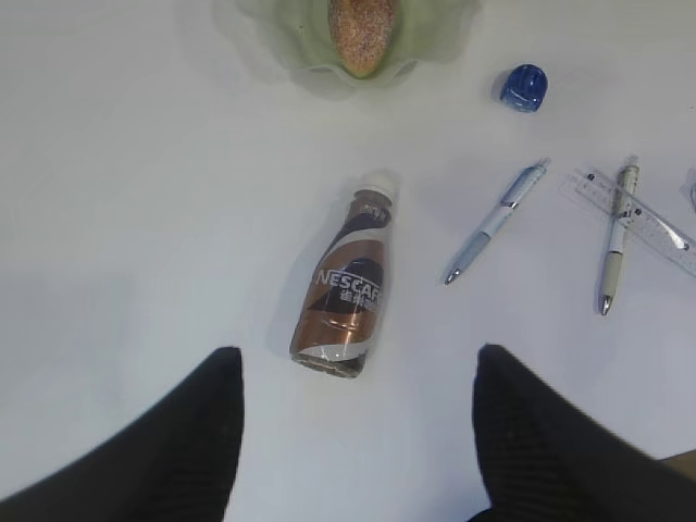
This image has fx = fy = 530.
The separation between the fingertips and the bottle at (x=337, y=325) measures 0.267 metres.
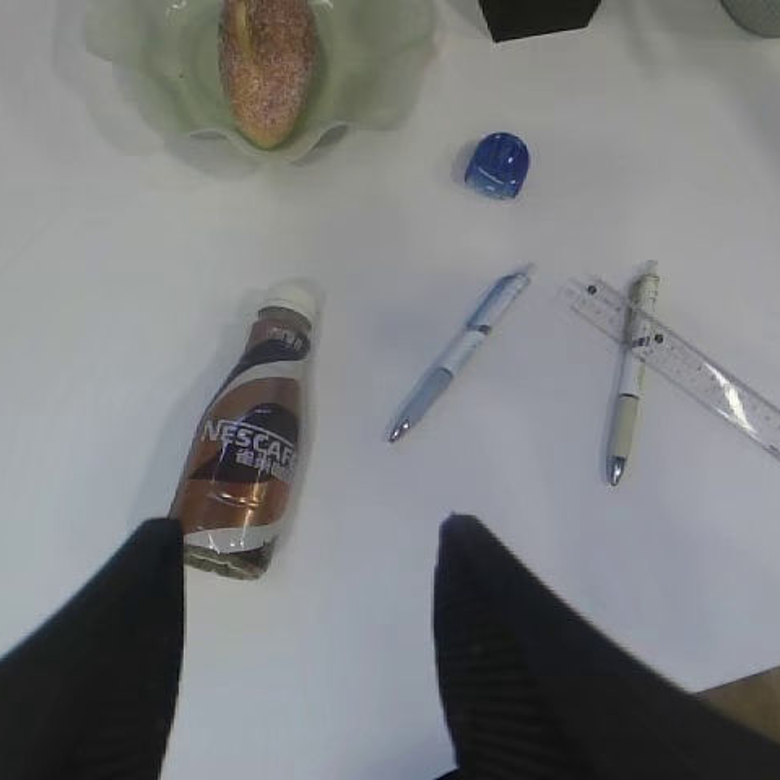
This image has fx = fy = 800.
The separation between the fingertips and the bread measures 0.427 metres.
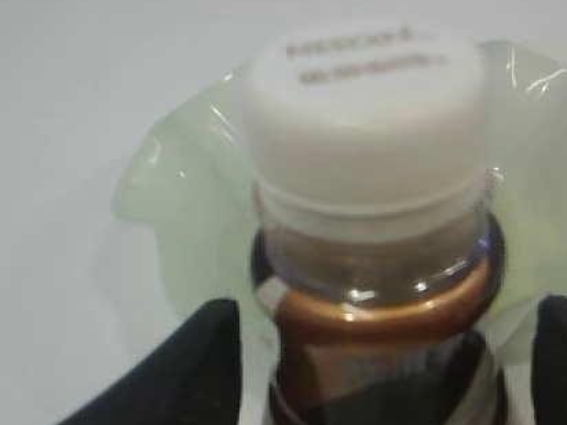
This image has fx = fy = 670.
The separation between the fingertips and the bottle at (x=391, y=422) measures 0.027 metres.
